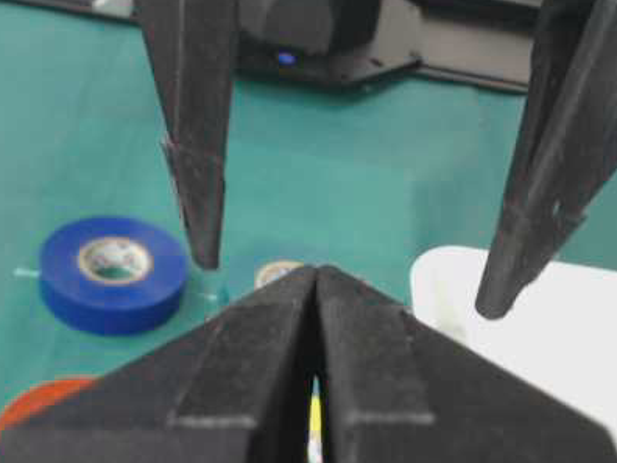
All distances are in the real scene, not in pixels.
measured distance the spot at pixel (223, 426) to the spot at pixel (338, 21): 692 millimetres.
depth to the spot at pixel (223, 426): 67 millimetres.
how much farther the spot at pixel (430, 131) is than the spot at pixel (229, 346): 628 millimetres.
